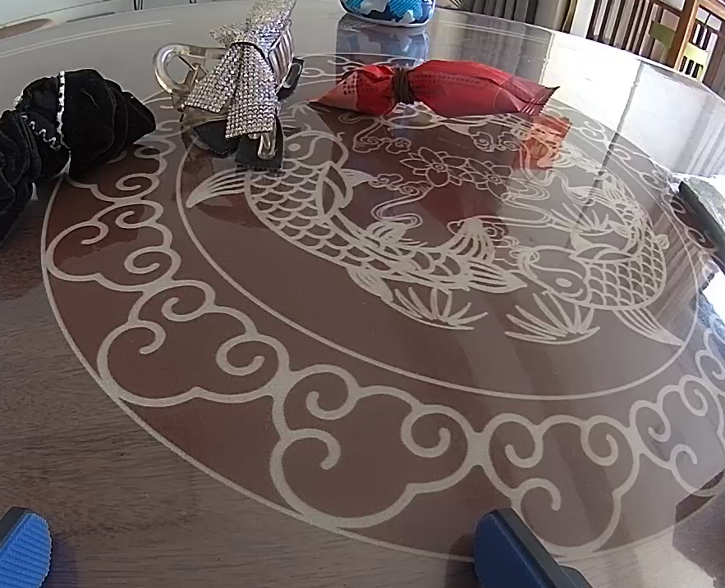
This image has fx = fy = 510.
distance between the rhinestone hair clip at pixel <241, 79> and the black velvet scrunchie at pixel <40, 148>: 8.5 centimeters
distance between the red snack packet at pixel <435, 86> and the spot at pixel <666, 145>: 24.4 centimeters
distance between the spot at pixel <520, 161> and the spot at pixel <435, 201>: 7.5 centimeters
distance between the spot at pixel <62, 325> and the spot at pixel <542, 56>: 47.4 centimeters
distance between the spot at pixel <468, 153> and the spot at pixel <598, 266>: 8.8 centimeters
